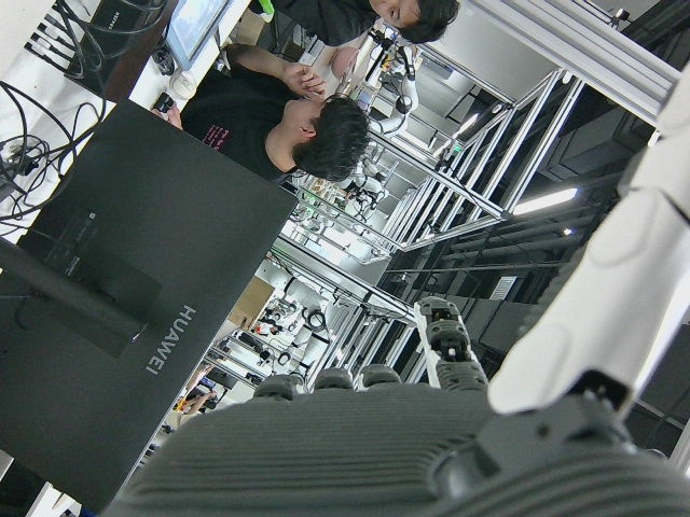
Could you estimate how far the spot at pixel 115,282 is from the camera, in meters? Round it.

0.72

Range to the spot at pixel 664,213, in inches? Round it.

3

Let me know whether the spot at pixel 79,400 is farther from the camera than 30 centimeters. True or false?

True.

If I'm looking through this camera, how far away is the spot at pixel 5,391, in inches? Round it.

28

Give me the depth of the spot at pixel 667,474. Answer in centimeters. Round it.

7

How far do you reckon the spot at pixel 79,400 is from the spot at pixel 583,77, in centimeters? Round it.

79

